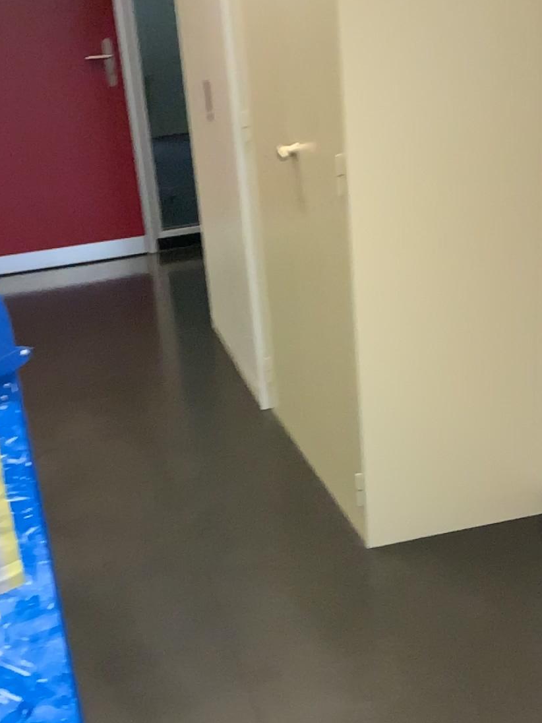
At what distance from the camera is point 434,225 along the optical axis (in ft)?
8.10

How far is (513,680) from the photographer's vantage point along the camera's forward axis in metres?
2.15

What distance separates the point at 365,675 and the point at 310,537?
62 centimetres

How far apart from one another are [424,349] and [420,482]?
1.18 feet

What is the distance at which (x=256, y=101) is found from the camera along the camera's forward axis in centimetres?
309

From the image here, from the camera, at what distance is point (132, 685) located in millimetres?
2247

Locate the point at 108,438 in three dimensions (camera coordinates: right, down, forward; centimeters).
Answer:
(-54, 26, 348)

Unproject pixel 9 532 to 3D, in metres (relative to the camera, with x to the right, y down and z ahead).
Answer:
(-0.46, 0.30, 1.82)

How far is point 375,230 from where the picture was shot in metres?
2.43

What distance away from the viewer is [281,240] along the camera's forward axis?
3.11 m

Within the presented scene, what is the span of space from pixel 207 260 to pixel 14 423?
2.50m

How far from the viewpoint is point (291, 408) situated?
330 centimetres

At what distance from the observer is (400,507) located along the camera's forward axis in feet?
8.83

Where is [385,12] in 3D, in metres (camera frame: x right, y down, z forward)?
(0.24, -0.74, 2.28)

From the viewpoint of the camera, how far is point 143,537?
2.84 meters

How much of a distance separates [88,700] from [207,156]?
2.31 meters
